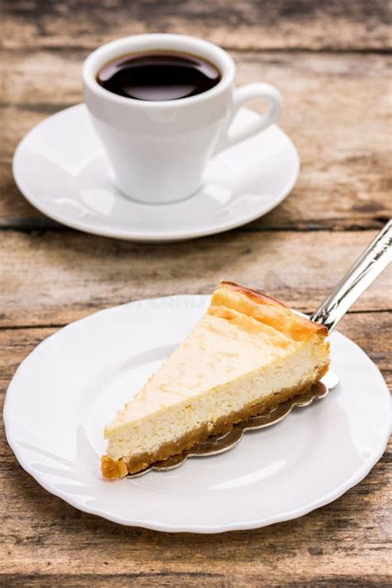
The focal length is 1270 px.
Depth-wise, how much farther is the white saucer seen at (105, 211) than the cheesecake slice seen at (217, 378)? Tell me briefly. 4.5 in.
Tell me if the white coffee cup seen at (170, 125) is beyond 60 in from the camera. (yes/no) no
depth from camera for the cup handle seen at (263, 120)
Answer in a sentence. That's 26.4 in.
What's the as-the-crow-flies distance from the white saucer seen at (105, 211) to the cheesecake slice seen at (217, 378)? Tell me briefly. Approximately 5.8 in.
